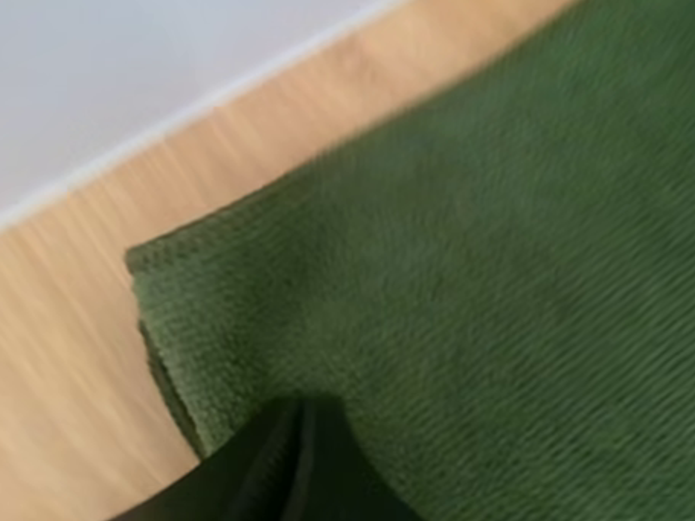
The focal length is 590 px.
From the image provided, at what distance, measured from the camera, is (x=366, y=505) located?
76 millimetres

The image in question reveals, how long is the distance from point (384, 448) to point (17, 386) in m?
0.09

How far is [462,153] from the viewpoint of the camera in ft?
0.54

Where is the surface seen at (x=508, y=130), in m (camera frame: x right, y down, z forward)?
(0.046, -0.037, 0.166)

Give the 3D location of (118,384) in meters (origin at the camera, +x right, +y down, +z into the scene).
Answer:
(-0.058, 0.032, 0.152)

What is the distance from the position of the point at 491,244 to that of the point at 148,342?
0.298 ft

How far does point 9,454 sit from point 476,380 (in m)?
0.12

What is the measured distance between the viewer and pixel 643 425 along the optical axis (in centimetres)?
14.1

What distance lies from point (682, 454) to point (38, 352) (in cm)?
16.3

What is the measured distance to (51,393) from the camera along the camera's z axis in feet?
0.49

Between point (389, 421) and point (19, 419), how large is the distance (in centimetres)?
9.2

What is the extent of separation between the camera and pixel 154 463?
14.6 cm

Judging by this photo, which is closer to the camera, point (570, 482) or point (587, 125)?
point (570, 482)

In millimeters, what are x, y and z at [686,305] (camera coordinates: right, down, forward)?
(89, 12, 151)

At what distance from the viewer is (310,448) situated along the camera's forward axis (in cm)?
10.0

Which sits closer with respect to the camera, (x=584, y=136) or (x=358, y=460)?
(x=358, y=460)

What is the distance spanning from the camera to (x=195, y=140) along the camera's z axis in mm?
174

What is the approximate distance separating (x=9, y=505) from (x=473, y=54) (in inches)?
7.12

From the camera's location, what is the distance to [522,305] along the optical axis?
0.493 feet

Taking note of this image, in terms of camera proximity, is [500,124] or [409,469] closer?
[409,469]

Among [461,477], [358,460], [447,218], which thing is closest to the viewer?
[358,460]

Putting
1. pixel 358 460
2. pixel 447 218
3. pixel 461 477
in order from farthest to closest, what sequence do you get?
pixel 447 218 → pixel 461 477 → pixel 358 460

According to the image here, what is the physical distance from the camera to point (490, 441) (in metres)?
0.14
